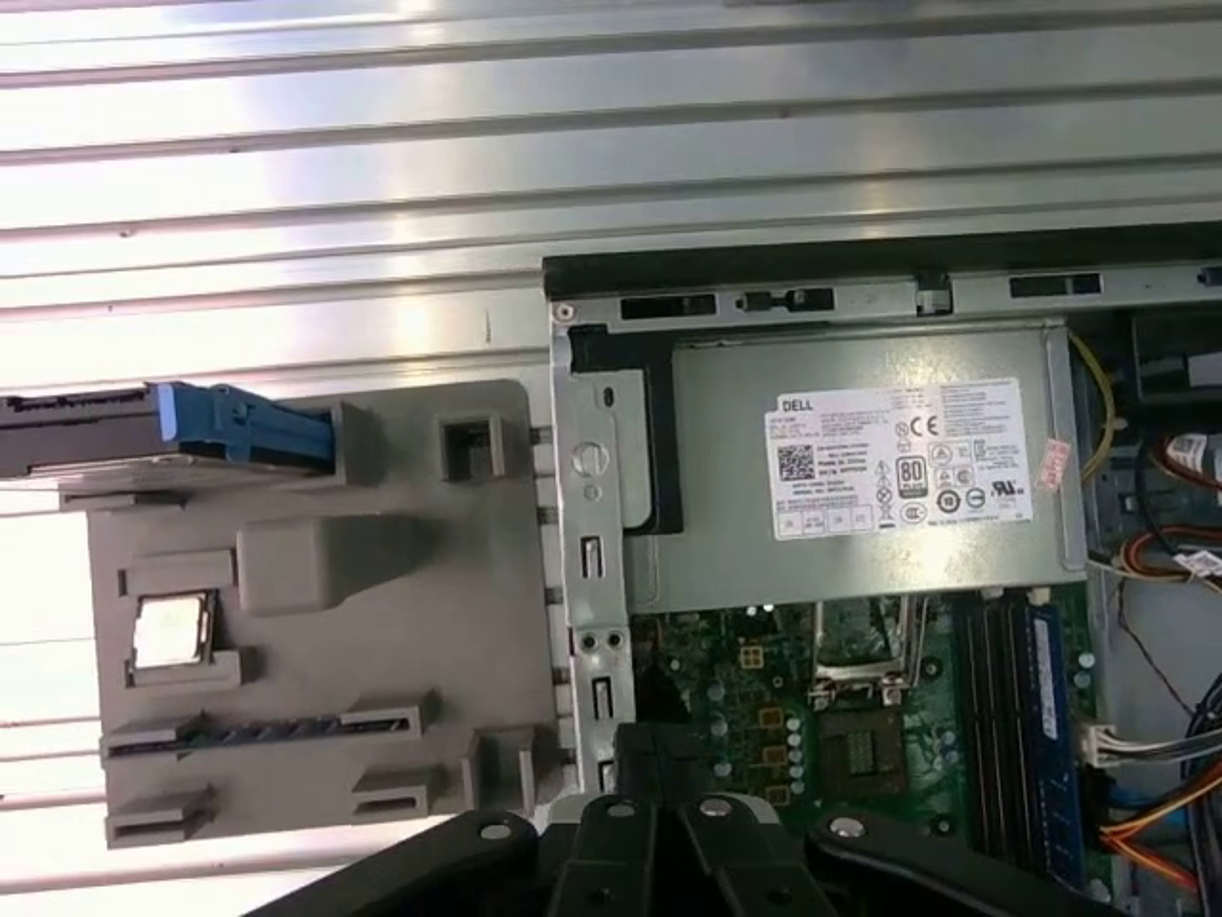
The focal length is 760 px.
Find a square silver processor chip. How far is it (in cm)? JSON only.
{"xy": [172, 635], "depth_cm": 35.3}
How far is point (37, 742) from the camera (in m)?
0.37
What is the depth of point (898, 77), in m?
0.39
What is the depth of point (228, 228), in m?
0.38
